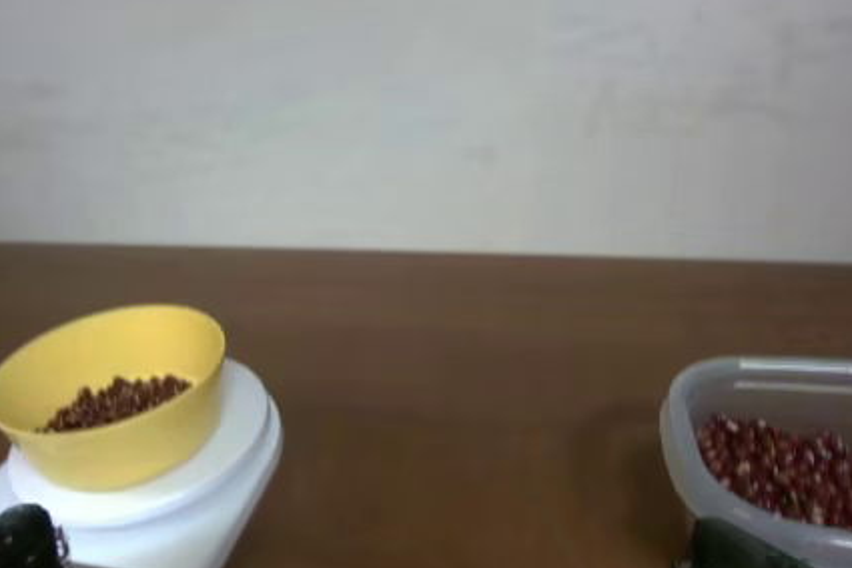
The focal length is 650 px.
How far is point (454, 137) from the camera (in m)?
0.585
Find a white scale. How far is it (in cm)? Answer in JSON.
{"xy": [151, 534], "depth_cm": 30.9}
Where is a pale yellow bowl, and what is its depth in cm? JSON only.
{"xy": [147, 340], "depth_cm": 38.8}
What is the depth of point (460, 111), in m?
0.573
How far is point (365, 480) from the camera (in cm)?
36.5
